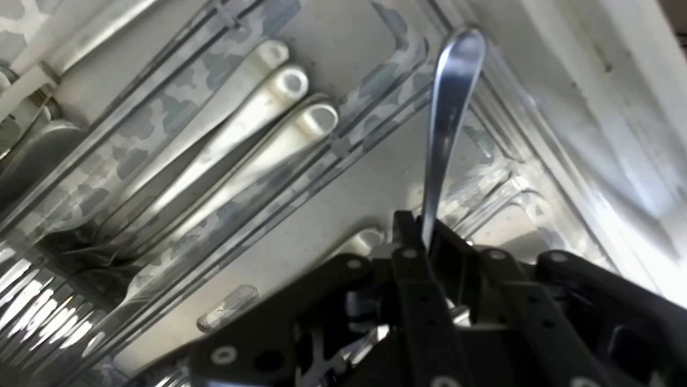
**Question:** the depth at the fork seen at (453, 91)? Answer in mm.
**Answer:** The fork seen at (453, 91) sits about 120 mm away.

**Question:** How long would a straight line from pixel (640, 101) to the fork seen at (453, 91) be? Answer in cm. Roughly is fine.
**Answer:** Just about 5 cm.

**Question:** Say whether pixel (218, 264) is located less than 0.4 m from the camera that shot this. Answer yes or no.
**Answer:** yes

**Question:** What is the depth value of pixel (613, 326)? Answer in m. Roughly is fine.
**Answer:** Its depth is about 0.10 m.

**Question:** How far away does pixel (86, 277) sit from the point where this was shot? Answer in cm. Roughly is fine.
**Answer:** Around 19 cm.

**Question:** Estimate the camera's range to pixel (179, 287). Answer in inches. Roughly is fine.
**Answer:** Pixel (179, 287) sits about 8 in away.

